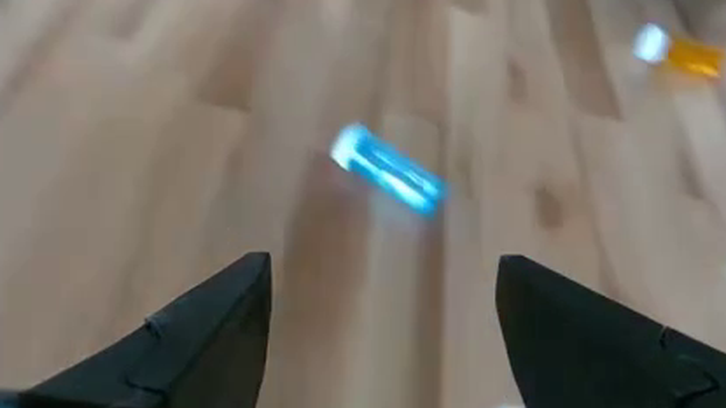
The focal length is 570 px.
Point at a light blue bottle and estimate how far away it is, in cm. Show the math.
Pixel: (364, 154)
Edges: (336, 137), (439, 197)
Apparent size = √((439 − 336)² + (197 − 137)²) = 119 px
True size ≈ 6.8 cm
Depth = focal length × true size ÷ apparent size = 570 × 6.8 ÷ 119 = 32.6 cm
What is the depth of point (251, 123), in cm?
35.5
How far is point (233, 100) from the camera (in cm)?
36.6
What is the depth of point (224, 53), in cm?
39.5
